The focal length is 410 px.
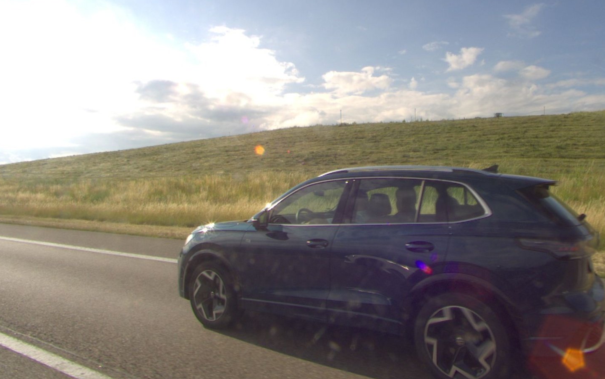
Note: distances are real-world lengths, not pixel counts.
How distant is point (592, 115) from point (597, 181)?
47.8m

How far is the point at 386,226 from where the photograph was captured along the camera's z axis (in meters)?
3.64

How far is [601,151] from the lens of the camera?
1258 inches

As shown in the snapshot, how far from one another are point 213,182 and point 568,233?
35.9m

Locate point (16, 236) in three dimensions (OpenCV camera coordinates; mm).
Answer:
(-9145, 1433, 14011)

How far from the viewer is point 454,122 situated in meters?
74.4

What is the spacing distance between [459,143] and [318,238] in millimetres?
43222

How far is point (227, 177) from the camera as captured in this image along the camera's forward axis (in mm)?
41751

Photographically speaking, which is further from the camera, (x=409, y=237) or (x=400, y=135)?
(x=400, y=135)

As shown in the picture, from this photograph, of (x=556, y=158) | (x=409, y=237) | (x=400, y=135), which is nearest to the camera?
(x=409, y=237)

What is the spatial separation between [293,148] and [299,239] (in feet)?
198

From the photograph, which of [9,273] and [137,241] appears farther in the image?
[137,241]

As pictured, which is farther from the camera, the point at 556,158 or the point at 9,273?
the point at 556,158

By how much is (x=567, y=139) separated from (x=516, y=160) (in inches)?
453

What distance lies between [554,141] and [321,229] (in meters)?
42.7

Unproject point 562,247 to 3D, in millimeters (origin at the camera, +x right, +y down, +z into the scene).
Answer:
(1771, 379, 2683)

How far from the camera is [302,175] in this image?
33.7 m

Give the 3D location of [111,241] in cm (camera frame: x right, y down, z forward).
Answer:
(-555, 145, 1258)

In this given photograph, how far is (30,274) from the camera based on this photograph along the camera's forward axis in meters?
7.68

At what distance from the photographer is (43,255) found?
9811mm

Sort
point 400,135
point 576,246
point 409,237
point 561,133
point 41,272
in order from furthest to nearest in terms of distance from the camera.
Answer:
point 400,135 > point 561,133 > point 41,272 > point 409,237 > point 576,246

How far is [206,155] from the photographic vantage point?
67.8 meters

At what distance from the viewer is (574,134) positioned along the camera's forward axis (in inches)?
1643
